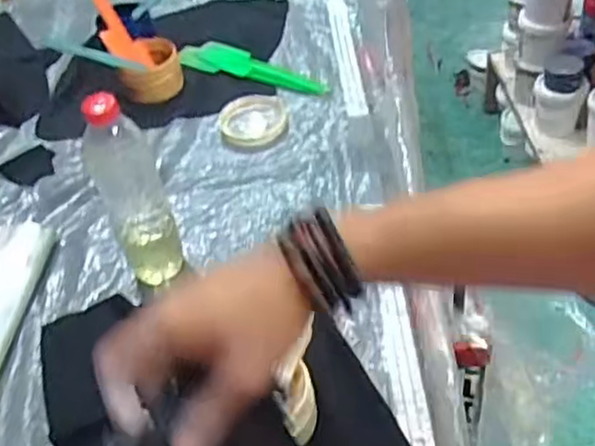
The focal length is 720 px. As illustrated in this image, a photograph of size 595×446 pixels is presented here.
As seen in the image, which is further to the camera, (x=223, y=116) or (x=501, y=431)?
(x=501, y=431)

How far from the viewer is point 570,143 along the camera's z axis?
183.6 centimetres

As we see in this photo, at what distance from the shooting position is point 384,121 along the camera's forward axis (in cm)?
95.6

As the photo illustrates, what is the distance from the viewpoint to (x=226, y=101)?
104.0 cm

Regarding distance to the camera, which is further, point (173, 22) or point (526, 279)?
point (173, 22)

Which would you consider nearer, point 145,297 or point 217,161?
point 145,297

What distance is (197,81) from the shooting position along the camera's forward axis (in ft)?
3.577

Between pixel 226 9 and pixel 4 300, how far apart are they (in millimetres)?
699

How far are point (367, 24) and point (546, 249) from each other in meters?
0.801

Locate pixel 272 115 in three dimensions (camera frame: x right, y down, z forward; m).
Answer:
(-0.036, -0.151, 1.007)

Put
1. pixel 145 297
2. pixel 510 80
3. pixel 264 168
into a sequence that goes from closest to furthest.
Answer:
pixel 145 297, pixel 264 168, pixel 510 80

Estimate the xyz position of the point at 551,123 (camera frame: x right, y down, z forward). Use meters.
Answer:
(0.650, -0.254, 1.831)

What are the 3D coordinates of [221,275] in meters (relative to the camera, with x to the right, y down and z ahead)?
(-0.040, 0.028, 0.379)

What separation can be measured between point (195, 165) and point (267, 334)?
589 mm

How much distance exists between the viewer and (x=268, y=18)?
48.85 inches

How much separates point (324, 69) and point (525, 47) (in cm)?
99.2

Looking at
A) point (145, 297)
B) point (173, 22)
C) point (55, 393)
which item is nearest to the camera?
point (55, 393)

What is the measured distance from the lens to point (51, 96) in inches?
44.25

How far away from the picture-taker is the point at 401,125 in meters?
0.877

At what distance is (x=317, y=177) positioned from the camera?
902 mm

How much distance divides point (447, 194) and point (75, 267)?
1.881 ft

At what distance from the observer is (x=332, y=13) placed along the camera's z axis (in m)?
1.170

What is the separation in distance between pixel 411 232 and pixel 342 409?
0.311m
